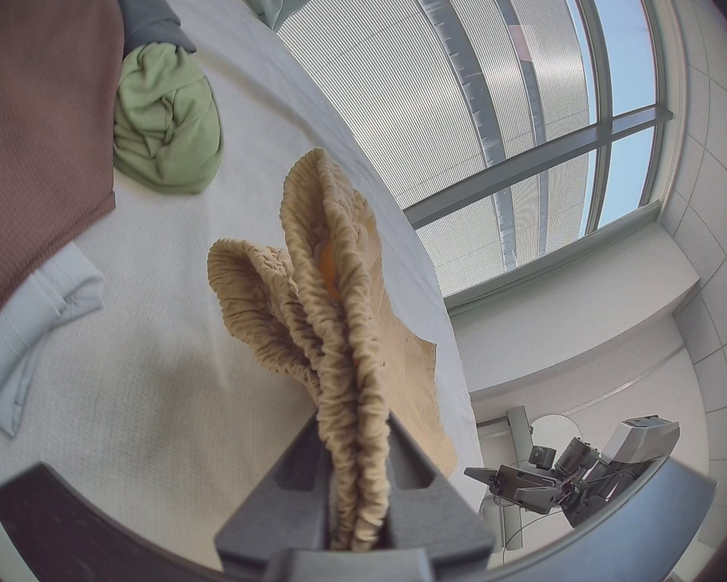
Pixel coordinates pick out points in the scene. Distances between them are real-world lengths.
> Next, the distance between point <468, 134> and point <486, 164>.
26 cm
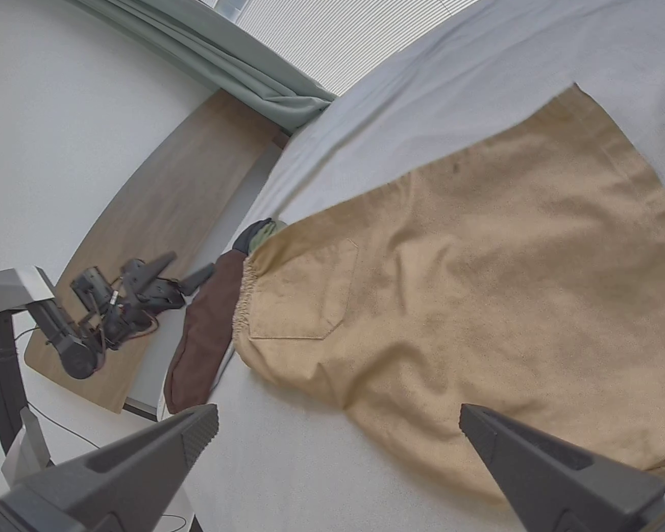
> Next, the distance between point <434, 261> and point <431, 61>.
58 cm
